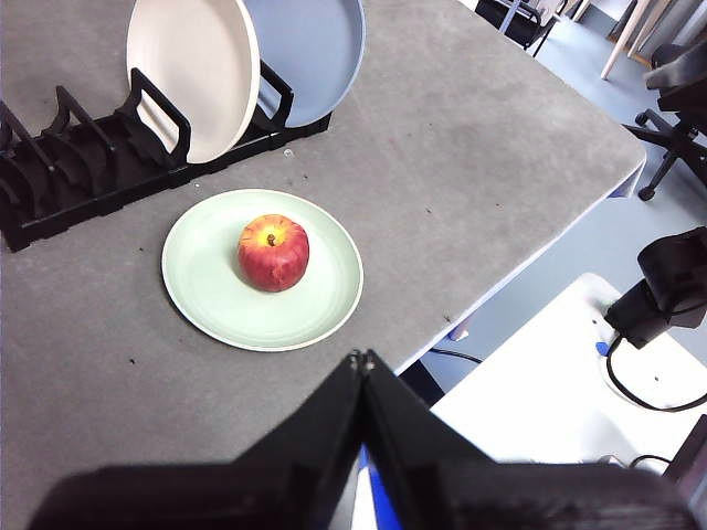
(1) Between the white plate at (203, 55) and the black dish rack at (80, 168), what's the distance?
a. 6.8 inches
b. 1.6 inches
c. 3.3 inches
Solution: a.
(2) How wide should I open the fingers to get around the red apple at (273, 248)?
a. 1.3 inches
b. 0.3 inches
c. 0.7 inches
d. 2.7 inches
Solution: d.
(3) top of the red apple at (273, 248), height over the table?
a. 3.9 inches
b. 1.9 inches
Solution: b.
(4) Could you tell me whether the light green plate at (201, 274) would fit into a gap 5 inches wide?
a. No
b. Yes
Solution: a.
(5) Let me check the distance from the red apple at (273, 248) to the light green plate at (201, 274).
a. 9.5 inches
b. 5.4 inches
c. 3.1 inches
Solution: c.
